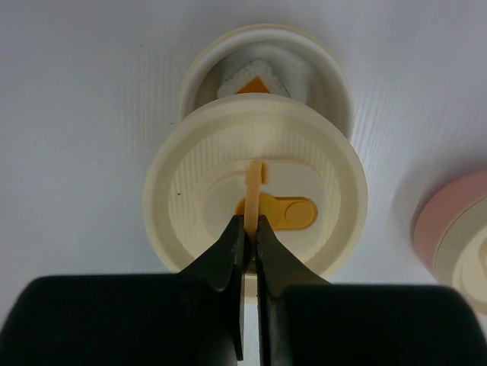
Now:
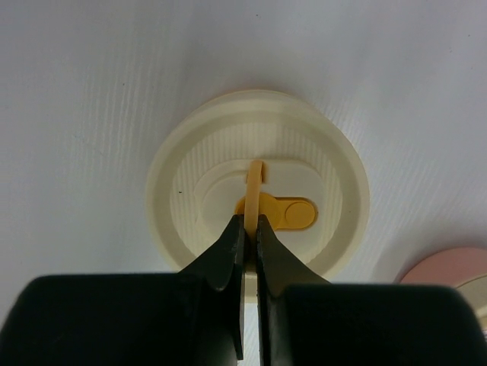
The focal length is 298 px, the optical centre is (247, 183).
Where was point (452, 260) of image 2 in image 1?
[472, 182]
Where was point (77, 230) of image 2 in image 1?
[117, 184]
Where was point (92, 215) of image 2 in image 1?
[128, 169]
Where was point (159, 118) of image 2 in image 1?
[176, 71]
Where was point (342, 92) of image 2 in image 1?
[342, 25]
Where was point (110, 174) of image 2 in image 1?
[140, 128]
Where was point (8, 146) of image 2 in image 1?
[53, 113]
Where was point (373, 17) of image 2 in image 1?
out of view
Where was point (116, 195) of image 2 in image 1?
[147, 148]
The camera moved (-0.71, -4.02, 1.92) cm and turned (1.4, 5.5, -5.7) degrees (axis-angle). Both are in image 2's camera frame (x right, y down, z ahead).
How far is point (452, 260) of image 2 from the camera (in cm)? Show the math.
In image 1: (472, 182)
Lens distortion: small
Corrected for the turn = (472, 182) rotated by (-1.4, -5.5, 5.7) degrees = (429, 209)
Parallax in y = 209 - 260 = -51 px
Pixels from centre = 209 - 183 = 26 px
Depth = (focal length × move down - pixels from centre × move ahead) / parallax = (298 × (-4.02) - 26 × 1.92) / (-51) = (-1197.96 - 49.92) / (-51) = -1247.88 / (-51) = 24.5 cm
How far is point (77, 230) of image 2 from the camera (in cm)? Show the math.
In image 1: (117, 184)
Lens distortion: small
Corrected for the turn = (117, 184) rotated by (-1.4, -5.5, 5.7) degrees = (82, 176)
Parallax in y = 176 - 230 = -54 px
Pixels from centre = 176 - 183 = -7 px
Depth = (focal length × move down - pixels from centre × move ahead) / parallax = (298 × (-4.02) - (-7) × 1.92) / (-54) = (-1197.96 - (-13.44)) / (-54) = -1184.52 / (-54) = 21.9 cm
